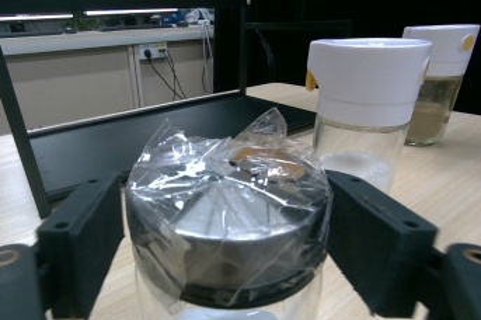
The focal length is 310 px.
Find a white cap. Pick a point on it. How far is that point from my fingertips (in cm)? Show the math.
Where the fingertips would meet: pixel (222, 188), depth ≈ 11.4 cm
White cap: pixel (453, 38), depth ≈ 30.5 cm
Forward = object depth - fingertip depth = 30.5 - 11.4 = 19.1 cm
Right of the fingertips ≈ 25.0 cm
Down from the fingertips ≈ -13.9 cm
Total distance = √(forward² + right² + down²) = √(19.1² + 25.0² + (-13.9)²) = 34.4 cm
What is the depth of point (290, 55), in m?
1.429
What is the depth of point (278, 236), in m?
0.061
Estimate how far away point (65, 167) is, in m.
0.326
